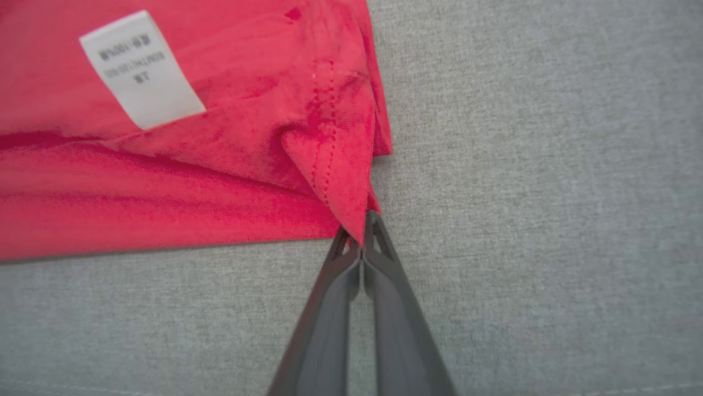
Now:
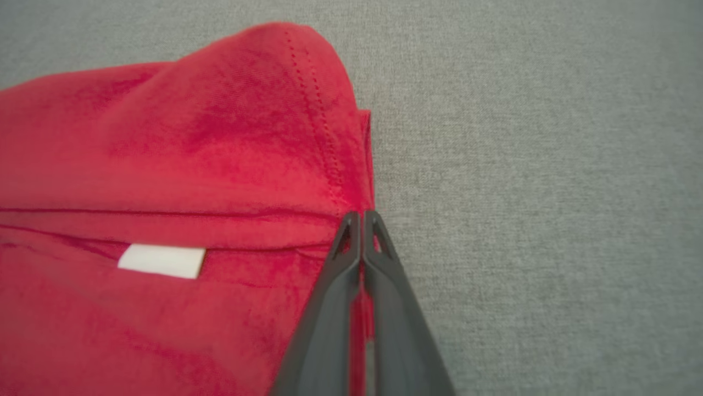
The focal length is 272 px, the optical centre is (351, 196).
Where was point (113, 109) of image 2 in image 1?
out of view
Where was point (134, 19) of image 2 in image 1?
out of view
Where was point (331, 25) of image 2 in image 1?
out of view
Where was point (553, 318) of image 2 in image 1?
[502, 19]
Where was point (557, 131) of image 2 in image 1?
out of view
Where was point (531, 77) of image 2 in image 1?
out of view
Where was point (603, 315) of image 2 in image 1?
[548, 14]
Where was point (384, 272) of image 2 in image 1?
on the gripper
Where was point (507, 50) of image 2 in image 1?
out of view
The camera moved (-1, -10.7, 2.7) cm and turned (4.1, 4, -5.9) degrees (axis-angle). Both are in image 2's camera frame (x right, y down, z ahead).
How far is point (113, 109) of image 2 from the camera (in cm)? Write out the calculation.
In image 1: out of view, so can't triangulate
Estimated depth ≈ 11.8 cm
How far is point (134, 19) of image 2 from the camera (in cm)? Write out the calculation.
In image 1: out of view, so can't triangulate
Estimated depth ≈ 17.1 cm
